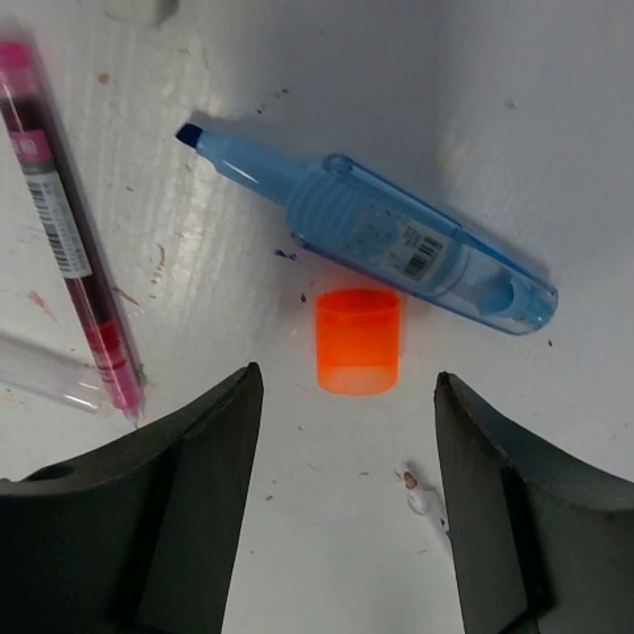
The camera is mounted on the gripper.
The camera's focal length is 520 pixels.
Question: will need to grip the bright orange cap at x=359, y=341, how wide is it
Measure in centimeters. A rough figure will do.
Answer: roughly 3 centimeters

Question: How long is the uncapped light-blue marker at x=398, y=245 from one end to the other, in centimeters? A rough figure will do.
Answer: I'd put the uncapped light-blue marker at x=398, y=245 at 12 centimeters.

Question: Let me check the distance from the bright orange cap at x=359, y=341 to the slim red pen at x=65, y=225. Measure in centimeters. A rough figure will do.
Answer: Around 9 centimeters, point to point.

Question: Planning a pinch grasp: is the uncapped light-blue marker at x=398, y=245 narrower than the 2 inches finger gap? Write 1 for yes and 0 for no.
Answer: 1

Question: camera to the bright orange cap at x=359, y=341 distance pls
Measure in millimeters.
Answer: Around 157 millimeters.

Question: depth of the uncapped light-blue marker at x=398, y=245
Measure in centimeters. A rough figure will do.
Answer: The uncapped light-blue marker at x=398, y=245 sits about 14 centimeters away.

